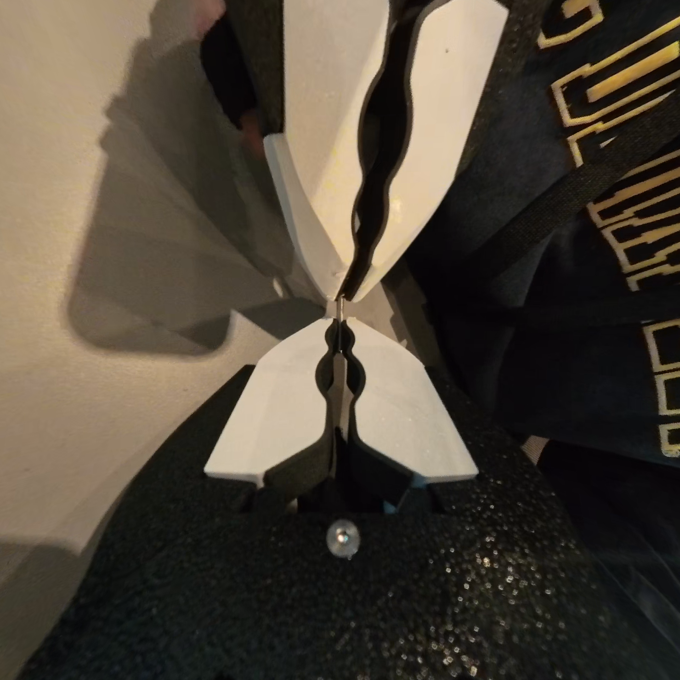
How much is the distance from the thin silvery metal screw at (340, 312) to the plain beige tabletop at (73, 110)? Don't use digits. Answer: one hundred seventeen millimetres
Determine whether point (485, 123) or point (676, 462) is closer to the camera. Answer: point (485, 123)
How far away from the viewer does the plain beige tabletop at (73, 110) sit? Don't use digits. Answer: ninety-seven millimetres
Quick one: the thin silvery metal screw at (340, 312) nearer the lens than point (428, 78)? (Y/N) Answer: N
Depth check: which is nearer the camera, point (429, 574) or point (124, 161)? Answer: point (429, 574)
